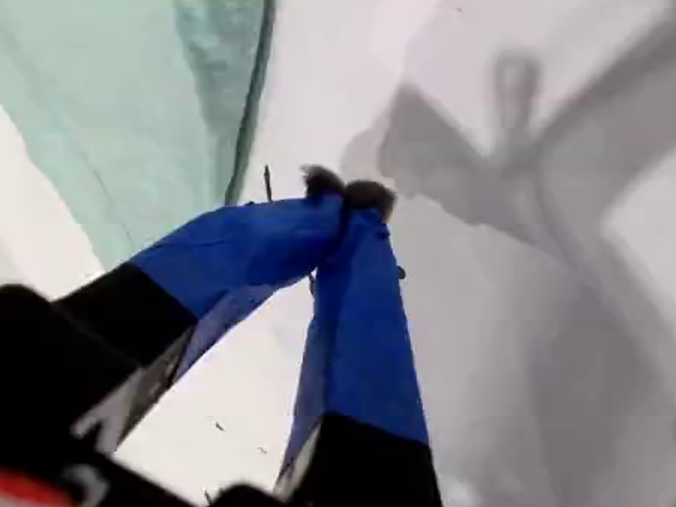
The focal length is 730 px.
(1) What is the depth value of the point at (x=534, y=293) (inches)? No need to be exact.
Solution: 7 inches
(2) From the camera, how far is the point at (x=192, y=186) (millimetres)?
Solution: 233 millimetres
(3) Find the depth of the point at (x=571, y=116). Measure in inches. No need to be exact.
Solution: 6 inches
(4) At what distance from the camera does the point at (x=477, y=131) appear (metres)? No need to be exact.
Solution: 0.17 metres
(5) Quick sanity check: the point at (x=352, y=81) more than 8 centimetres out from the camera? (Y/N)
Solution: Y
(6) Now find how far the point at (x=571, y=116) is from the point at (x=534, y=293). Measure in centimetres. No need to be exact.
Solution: 4 centimetres
